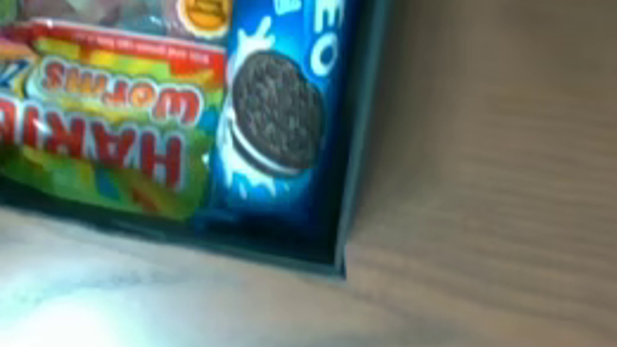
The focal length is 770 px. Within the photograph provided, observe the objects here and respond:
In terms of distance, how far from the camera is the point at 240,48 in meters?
0.292

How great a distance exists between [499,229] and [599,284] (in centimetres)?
4.4

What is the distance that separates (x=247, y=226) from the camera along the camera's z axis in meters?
0.287

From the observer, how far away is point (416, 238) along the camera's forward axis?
332mm

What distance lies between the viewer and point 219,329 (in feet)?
1.100

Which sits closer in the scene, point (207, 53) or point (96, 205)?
point (96, 205)

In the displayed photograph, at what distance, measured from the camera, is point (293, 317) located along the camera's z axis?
334mm

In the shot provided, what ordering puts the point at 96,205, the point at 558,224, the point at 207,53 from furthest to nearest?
the point at 558,224 > the point at 207,53 > the point at 96,205

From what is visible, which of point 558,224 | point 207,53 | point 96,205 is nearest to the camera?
point 96,205

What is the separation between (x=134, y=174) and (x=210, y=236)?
0.059 metres

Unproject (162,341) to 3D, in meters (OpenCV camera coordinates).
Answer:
(-0.065, 0.073, 0.336)

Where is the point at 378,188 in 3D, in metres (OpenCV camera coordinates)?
(0.028, 0.006, 0.331)

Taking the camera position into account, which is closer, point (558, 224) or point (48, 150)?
point (48, 150)

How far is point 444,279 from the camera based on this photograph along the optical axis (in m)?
0.332

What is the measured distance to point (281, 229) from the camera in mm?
288

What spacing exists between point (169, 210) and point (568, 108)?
16.6 centimetres

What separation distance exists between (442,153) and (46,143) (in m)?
0.162

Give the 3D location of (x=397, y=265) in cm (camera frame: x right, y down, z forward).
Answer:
(3.5, 3.8, 33.2)

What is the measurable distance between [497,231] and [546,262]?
0.023 m

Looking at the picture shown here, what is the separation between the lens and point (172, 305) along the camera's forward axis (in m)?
0.335

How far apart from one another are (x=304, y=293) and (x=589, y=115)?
136mm

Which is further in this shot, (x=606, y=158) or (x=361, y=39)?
(x=606, y=158)

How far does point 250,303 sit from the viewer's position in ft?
1.097
